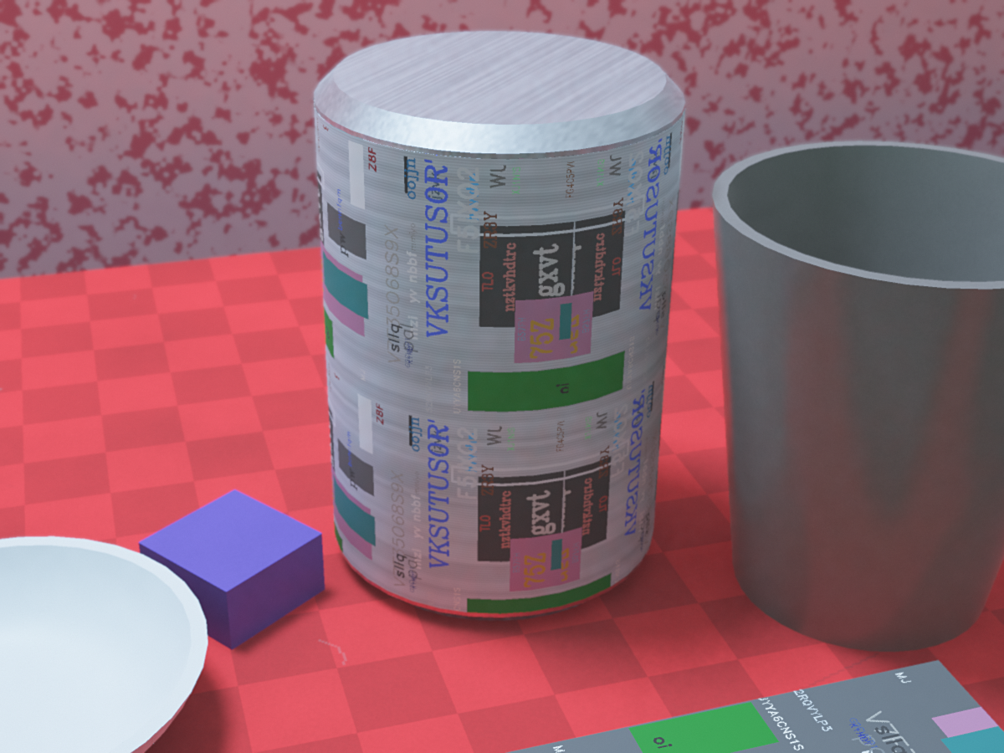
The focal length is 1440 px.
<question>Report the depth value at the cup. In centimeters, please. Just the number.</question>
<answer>26.4</answer>
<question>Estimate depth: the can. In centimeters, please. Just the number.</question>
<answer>26.9</answer>
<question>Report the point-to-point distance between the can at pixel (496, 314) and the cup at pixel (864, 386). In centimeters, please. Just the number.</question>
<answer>6.9</answer>
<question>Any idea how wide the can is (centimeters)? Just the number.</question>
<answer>7.1</answer>
